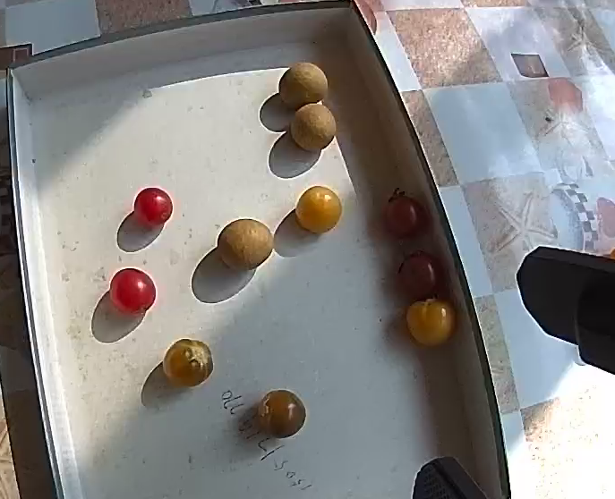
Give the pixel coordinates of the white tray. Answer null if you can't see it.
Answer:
(52, 264)
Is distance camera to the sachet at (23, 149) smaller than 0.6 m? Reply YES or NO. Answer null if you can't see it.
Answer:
null
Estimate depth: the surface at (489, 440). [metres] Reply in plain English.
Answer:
The depth of the surface at (489, 440) is 0.254 m.
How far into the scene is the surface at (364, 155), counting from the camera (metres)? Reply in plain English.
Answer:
The distance between the lens and the surface at (364, 155) is 0.315 m.
